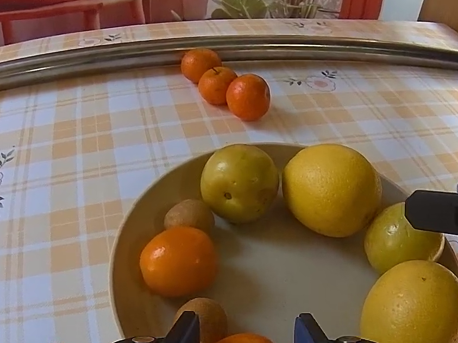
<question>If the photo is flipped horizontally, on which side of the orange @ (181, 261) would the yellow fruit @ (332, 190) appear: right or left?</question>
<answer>left</answer>
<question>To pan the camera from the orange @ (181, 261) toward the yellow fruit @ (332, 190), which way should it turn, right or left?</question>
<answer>right</answer>
